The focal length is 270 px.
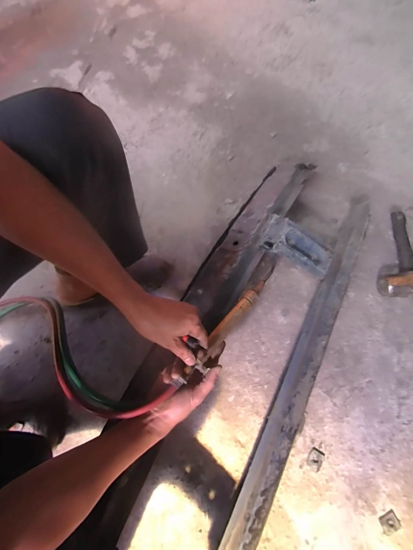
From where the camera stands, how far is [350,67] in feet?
3.326

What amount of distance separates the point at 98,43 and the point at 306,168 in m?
0.949

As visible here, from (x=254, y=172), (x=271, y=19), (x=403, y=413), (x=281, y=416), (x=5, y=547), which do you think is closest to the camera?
(x=5, y=547)

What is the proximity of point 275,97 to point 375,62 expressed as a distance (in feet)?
1.432

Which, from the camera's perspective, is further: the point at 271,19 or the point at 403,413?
the point at 271,19

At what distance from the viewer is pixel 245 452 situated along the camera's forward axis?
58.2 cm

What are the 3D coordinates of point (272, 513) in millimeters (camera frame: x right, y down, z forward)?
(137, 495, 548)

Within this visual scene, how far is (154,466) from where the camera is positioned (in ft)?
1.919

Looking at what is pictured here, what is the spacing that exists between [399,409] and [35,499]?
71.3 cm

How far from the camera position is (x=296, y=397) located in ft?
1.747

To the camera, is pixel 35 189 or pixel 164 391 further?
pixel 164 391

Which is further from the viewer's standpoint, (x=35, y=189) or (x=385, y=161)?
(x=385, y=161)

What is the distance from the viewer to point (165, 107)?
965 millimetres

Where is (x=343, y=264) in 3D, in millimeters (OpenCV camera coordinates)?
(335, -23, 649)

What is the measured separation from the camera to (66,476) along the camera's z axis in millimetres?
336

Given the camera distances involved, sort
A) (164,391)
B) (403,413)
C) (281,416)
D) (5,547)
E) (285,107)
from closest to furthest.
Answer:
(5,547) < (164,391) < (281,416) < (403,413) < (285,107)

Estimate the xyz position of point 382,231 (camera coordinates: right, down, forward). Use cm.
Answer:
(52.4, -12.6, 78.8)

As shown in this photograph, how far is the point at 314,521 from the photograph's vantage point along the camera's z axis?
0.535 m

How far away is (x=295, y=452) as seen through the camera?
22.87 inches

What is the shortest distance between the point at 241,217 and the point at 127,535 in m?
0.705

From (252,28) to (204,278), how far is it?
1.081 m

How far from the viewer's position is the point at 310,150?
34.33 inches

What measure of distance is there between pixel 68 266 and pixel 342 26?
1.485 meters
